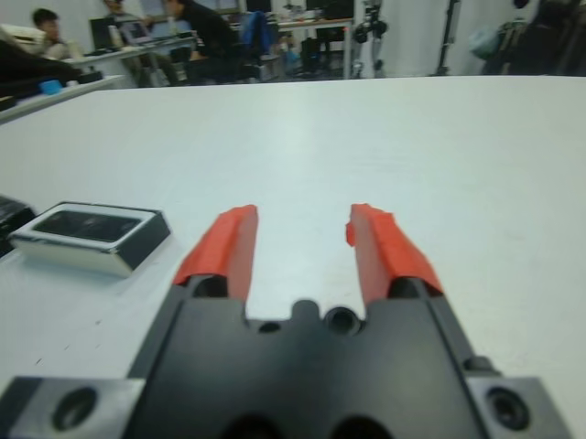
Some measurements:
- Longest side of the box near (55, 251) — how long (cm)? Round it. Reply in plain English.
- I make the box near (55, 251) about 11 cm.
